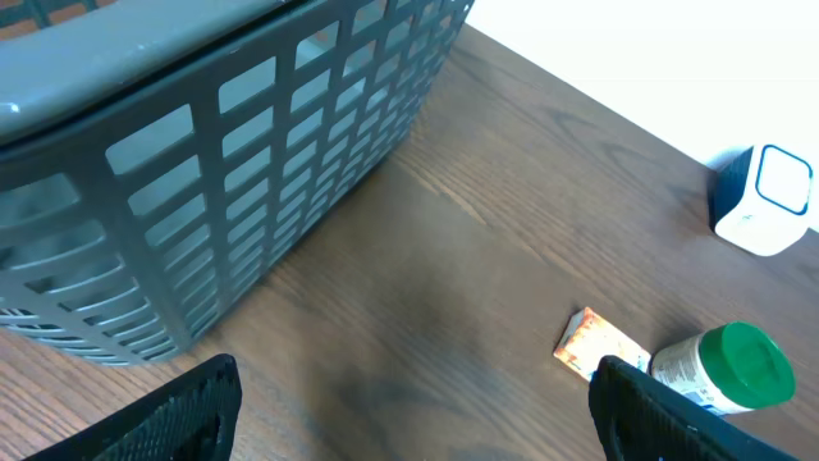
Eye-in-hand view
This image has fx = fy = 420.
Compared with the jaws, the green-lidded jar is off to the right.
